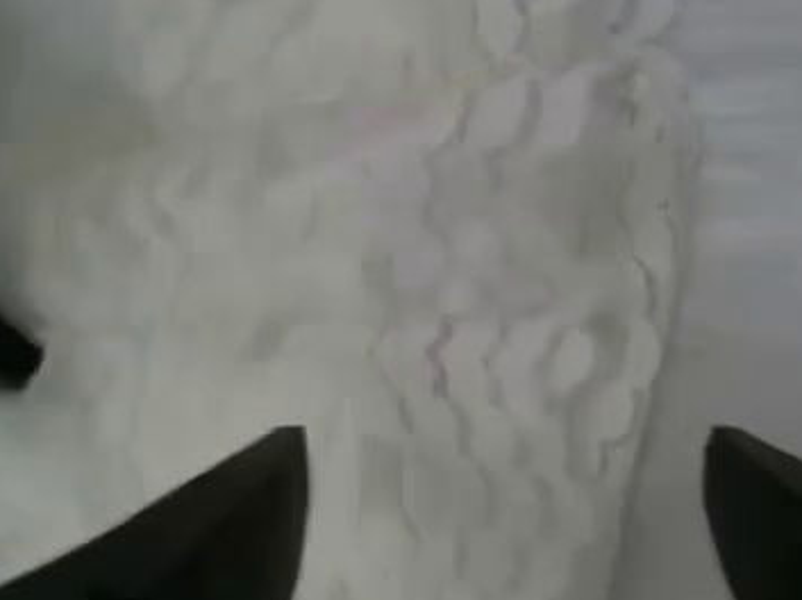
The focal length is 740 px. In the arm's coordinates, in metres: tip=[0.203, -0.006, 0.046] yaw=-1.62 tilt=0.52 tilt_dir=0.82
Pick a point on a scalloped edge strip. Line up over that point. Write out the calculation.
Scalloped edge strip: pixel (548, 312)
Where the gripper would land: (580, 419)
Error right in the picture ~ -0.007 m
Error up in the picture ~ 0.023 m
Picture right, in the arm's axes = (cos(yaw), sin(yaw)) = (cos(-1.62), sin(-1.62)) = (-0.049, -0.999)
Picture up, in the arm's axes = (-sin(yaw), cos(yaw)) = (0.999, -0.049)
Move = error right * picture right + error up * picture up = -0.007 * (-0.049, -0.999) + 0.023 * (0.999, -0.049) = (0.023, 0.006) m
Goal = tip + move = (0.203, -0.006) + (0.023, 0.006) = (0.226, 0.000) m
Length of the move = sqrt(0.023**2 + 0.006**2) = 0.024 m
Lined up before the move (within 0.02 m)? 0.024 >= 0.02, so no
